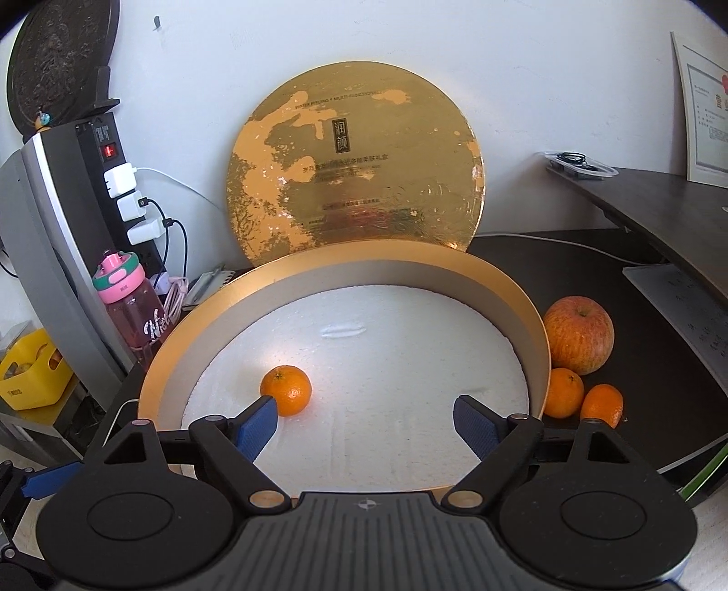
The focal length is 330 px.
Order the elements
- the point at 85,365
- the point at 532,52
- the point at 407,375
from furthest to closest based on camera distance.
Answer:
the point at 85,365 > the point at 532,52 > the point at 407,375

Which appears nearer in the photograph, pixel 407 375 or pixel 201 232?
pixel 407 375

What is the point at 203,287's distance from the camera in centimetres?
54.0

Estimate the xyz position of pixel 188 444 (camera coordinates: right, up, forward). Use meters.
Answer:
(-0.049, -0.034, 0.078)

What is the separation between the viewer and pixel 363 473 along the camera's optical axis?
0.791ft

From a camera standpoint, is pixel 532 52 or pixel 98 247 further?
pixel 98 247

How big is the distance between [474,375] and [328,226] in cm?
26.9

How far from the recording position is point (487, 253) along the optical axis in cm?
50.8

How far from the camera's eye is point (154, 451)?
0.065 m

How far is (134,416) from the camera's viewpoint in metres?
0.319

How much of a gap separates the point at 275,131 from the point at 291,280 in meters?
0.212

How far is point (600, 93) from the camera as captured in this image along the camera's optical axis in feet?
1.241

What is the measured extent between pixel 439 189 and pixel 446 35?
0.853 ft

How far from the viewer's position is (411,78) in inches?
14.29

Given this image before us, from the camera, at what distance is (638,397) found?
0.817 feet

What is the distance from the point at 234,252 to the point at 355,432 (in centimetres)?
45.3

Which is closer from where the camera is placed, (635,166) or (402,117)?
(402,117)

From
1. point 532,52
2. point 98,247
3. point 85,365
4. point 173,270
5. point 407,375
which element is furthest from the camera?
point 173,270

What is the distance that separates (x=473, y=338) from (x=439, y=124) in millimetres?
276

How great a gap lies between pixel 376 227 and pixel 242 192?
7.84 inches

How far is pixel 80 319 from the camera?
411 millimetres

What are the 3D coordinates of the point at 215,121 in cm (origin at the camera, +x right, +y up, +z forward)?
(-25.0, 32.3, 44.0)

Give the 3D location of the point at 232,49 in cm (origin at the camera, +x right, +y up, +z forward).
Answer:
(-21.3, 42.1, 36.6)
